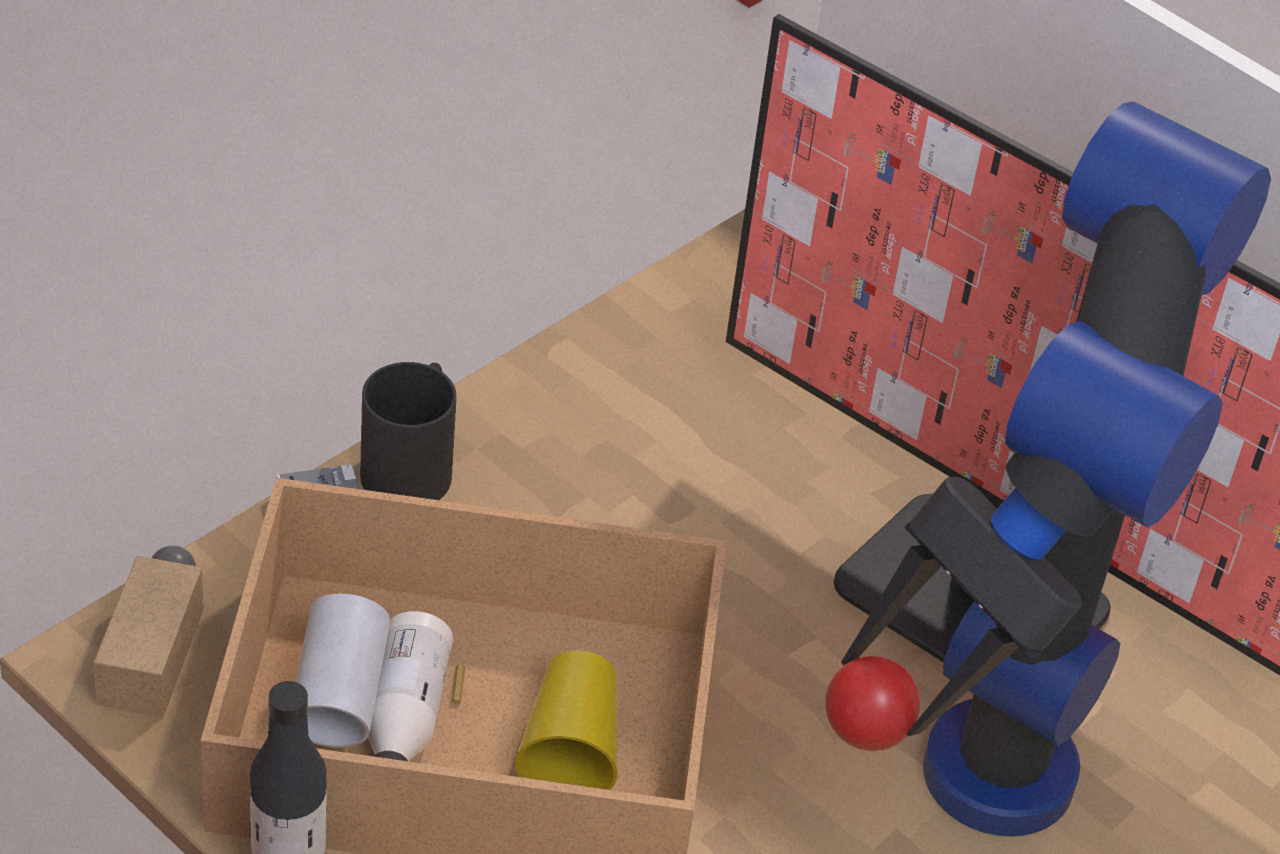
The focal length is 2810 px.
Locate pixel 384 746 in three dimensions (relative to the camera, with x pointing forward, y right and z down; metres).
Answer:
(2.366, -0.215, 0.269)

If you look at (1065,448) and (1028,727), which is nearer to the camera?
(1065,448)

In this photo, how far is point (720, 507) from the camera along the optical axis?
8.732 ft

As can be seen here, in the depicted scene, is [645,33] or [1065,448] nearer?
[1065,448]

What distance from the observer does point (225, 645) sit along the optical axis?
2488 mm

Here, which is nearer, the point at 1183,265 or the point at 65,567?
the point at 1183,265

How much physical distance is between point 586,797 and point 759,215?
1.868ft

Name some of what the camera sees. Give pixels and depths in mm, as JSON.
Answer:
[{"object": "monitor", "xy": [950, 316], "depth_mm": 2423}, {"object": "bottle", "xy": [410, 685], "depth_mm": 2393}]

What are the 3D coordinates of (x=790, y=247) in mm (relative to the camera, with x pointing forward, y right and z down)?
(2507, 134, -160)

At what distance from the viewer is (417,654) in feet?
7.934

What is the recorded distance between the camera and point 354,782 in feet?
7.462

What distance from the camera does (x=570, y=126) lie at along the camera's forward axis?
14.189 ft

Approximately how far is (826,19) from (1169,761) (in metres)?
0.864

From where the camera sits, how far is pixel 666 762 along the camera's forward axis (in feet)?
7.983

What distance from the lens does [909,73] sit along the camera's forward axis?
283.6 cm

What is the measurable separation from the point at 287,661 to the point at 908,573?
70.6 centimetres

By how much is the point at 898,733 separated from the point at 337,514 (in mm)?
676

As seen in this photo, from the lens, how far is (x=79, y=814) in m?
3.322
